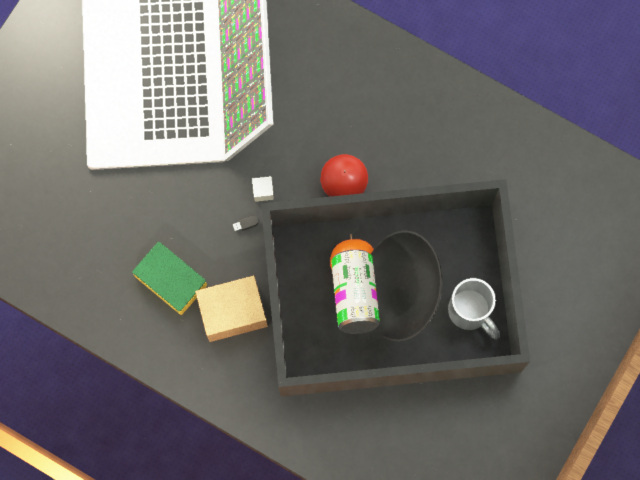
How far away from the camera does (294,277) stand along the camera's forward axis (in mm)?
2713

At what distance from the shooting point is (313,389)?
8.615ft

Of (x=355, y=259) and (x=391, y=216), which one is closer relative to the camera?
(x=355, y=259)

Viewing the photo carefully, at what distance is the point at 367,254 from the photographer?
8.484 feet

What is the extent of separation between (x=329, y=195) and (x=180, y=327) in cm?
33.2

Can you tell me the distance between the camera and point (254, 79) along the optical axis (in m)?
2.621

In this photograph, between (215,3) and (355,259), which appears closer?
(355,259)

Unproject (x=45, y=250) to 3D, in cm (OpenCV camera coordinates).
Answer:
(-46.2, 1.8, 272.8)

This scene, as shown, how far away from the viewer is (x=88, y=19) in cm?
280.5

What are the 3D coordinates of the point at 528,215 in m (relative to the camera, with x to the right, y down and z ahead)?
(0.352, -0.041, 2.738)

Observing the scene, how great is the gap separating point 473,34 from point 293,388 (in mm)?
1359

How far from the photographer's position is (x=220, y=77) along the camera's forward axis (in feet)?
9.116

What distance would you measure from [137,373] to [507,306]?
62.1 centimetres

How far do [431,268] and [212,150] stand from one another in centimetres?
44.7

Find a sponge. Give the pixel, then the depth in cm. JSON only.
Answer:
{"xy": [169, 278], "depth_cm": 267.9}

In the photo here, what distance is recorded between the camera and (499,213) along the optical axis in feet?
8.707

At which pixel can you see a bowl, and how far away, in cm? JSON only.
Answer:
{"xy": [406, 284], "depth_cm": 261.3}

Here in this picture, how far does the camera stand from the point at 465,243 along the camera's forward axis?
272.5 cm
